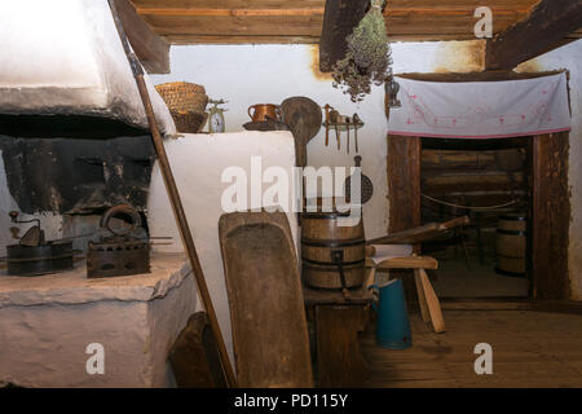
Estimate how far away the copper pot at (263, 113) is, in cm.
308.2
